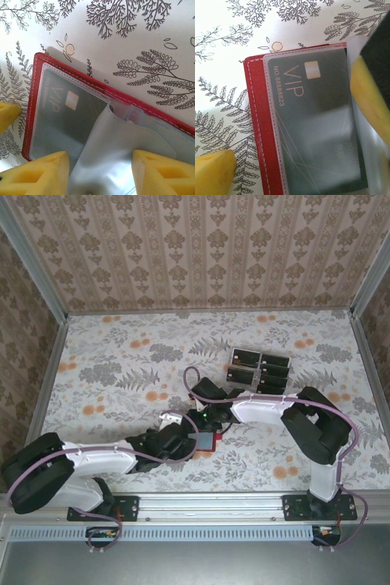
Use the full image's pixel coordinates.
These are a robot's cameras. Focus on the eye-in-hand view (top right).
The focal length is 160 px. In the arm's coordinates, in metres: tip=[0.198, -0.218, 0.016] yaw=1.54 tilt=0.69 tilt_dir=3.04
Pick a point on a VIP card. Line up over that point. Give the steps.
VIP card: at (313, 122)
Where the gripper would land: (313, 155)
Error right in the picture ≈ -0.001 m
Error up in the picture ≈ 0.020 m
Picture right, in the arm's axes = (cos(yaw), sin(yaw)) = (cos(1.54), sin(1.54)) = (0.031, 1.000)
Picture up, in the arm's axes = (-sin(yaw), cos(yaw)) = (-1.000, 0.031)
Move = error right × picture right + error up × picture up = -0.001 × (0.031, 1.000) + 0.020 × (-1.000, 0.031) = (-0.020, 0.000) m
Goal = tip + move = (0.198, -0.218) + (-0.020, 0.000) = (0.178, -0.218) m
Length of the move = √((-0.020)² + 0.000²) = 0.02000 m
Lined up before moving (within 0.02 m)? 0.02000 ≥ 0.02, so no
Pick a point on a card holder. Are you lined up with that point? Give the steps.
Card holder: at (256, 122)
Where the gripper would land: (313, 155)
Error right in the picture ≈ -0.035 m
Error up in the picture ≈ 0.020 m
Picture right, in the arm's axes = (cos(yaw), sin(yaw)) = (cos(1.54), sin(1.54)) = (0.031, 1.000)
Picture up, in the arm's axes = (-sin(yaw), cos(yaw)) = (-1.000, 0.031)
Move = error right × picture right + error up × picture up = -0.035 × (0.031, 1.000) + 0.020 × (-1.000, 0.031) = (-0.021, -0.034) m
Goal = tip + move = (0.198, -0.218) + (-0.021, -0.034) = (0.177, -0.252) m
Length of the move = √((-0.021)² + (-0.034)²) = 0.040 m
Lined up (within 0.02 m)? 0.040 ≥ 0.02, so no
